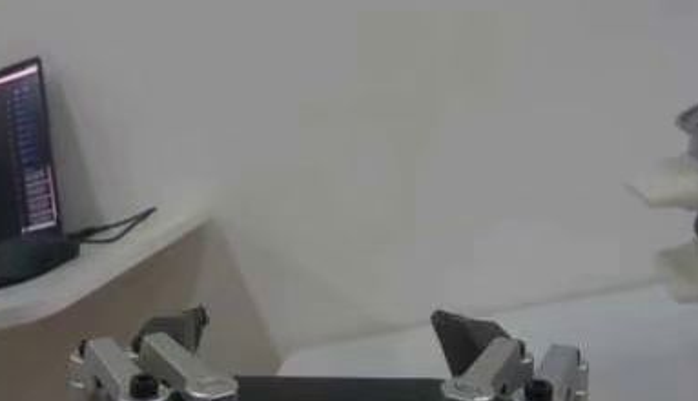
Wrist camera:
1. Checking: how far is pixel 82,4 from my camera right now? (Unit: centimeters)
It's 74.9 centimeters away.
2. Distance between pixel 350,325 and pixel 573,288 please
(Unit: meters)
Just about 0.268 meters.
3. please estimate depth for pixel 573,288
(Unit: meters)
I'd say 0.714 meters.
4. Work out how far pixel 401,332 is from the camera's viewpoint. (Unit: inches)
Depth: 29.0 inches.
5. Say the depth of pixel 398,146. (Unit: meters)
About 0.719 meters from the camera.
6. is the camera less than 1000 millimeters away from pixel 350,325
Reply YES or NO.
YES
